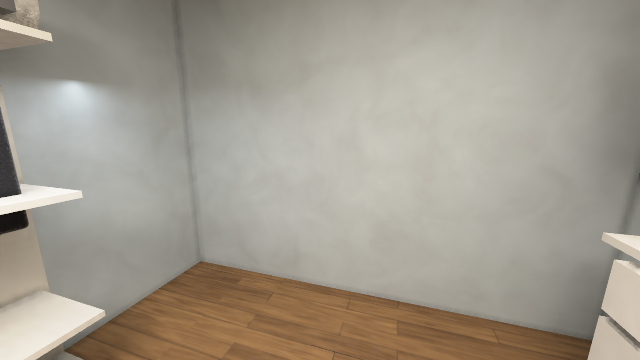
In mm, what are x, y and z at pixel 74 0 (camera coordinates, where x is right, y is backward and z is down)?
(-1459, -1464, -1067)

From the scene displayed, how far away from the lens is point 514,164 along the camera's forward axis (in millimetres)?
1569

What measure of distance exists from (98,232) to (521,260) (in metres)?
2.859

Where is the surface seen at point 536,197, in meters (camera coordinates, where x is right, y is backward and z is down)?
(1.376, -1.566, 0.111)

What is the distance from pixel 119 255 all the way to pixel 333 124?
6.064ft

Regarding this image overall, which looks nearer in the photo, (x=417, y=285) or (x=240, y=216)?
(x=417, y=285)

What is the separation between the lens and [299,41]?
72.26 inches

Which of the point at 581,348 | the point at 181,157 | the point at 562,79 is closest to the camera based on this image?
the point at 562,79

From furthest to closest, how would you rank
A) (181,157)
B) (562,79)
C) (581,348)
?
(181,157) > (581,348) > (562,79)

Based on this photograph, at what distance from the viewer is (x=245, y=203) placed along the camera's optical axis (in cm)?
226.0

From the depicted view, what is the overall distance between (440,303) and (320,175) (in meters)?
1.346

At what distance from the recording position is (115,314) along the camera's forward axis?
70.93 inches

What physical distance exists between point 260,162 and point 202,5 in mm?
1361

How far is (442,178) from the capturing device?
1.713m

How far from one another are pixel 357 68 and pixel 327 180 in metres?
0.852

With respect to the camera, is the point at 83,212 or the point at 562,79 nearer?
the point at 562,79

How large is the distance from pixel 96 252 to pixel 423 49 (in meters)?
2.557

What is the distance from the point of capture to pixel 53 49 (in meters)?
1.391

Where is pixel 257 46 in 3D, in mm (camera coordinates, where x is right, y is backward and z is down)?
(-493, -1942, -1053)

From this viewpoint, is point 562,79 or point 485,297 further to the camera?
point 485,297

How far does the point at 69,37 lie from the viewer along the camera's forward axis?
145.3 cm

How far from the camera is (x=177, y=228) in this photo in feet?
7.442

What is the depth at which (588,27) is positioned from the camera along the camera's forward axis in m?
1.346
